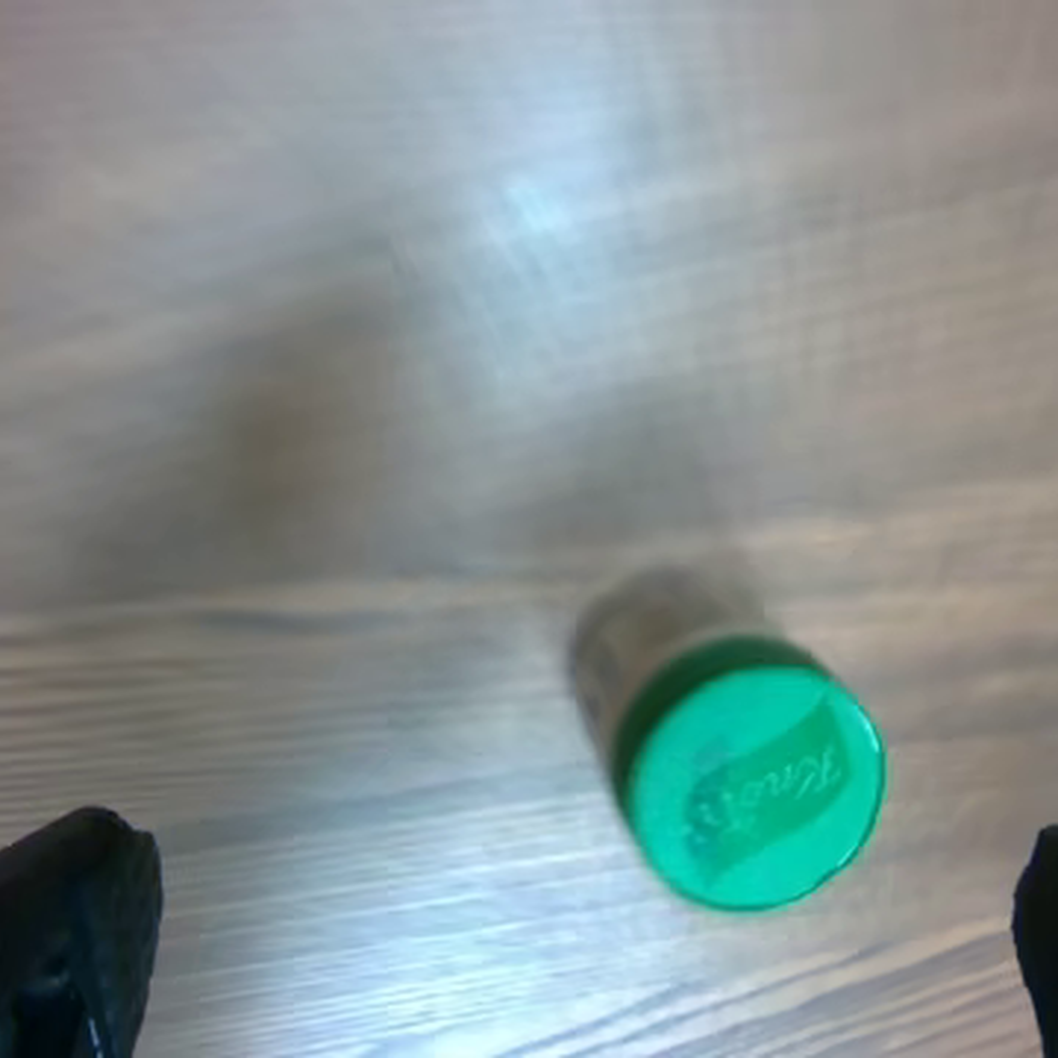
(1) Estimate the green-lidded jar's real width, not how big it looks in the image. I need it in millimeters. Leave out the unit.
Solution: 57
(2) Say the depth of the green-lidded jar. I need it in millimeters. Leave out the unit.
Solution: 219
